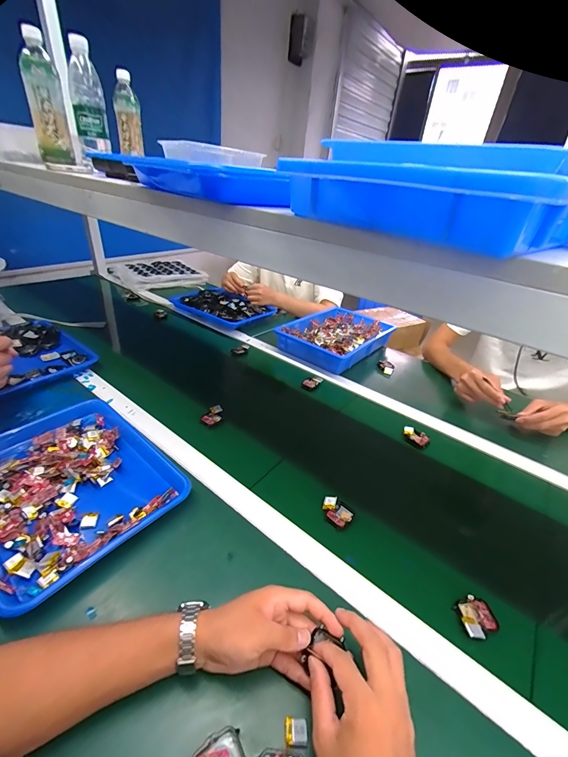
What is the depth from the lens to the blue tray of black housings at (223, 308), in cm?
114.2
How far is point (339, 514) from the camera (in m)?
0.512
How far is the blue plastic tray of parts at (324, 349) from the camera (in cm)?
101.5
